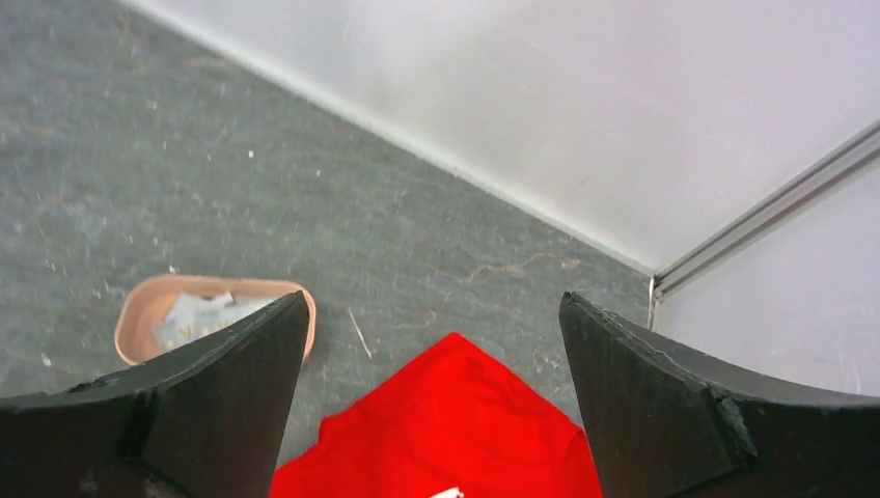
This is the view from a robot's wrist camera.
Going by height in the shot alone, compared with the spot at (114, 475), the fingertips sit higher.
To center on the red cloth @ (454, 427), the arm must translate right.
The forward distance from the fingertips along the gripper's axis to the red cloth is 83mm.
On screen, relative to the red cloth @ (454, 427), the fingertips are higher.
